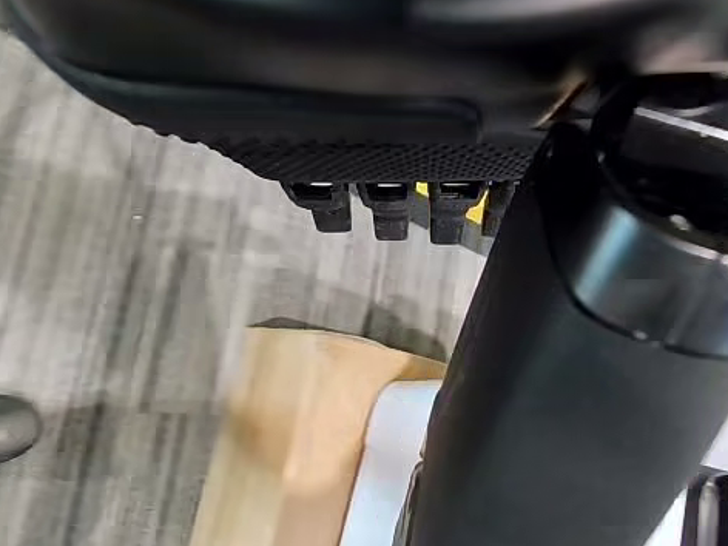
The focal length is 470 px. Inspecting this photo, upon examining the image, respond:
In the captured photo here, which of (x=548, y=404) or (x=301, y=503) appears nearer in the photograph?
(x=548, y=404)

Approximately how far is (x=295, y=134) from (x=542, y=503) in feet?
0.20

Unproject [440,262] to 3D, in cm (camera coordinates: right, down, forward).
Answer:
(12.4, -1.6, 74.7)

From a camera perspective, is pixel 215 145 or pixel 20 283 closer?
pixel 215 145

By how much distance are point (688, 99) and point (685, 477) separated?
4.9cm

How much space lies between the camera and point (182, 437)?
1.813 feet

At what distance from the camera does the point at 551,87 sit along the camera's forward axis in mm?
51

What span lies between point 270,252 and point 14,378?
0.28m

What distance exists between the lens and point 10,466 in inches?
19.28

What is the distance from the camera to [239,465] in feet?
1.85

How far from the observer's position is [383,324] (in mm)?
687

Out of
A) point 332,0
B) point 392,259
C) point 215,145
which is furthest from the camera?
point 392,259

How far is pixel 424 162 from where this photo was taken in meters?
0.09

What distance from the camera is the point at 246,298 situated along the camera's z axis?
588 mm

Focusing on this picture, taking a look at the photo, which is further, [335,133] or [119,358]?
[119,358]

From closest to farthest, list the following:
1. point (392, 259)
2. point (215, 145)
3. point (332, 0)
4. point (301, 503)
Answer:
point (332, 0), point (215, 145), point (301, 503), point (392, 259)

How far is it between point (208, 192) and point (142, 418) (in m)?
0.26

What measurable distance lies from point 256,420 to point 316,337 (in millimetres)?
131

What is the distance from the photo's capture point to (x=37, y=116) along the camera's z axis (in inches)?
19.91

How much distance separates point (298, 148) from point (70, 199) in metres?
0.51

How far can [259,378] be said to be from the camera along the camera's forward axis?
58.5 cm

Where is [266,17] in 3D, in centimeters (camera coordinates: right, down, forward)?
(-0.9, -2.5, 4.7)

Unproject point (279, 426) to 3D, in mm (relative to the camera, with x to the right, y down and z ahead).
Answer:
(-90, 167, 523)
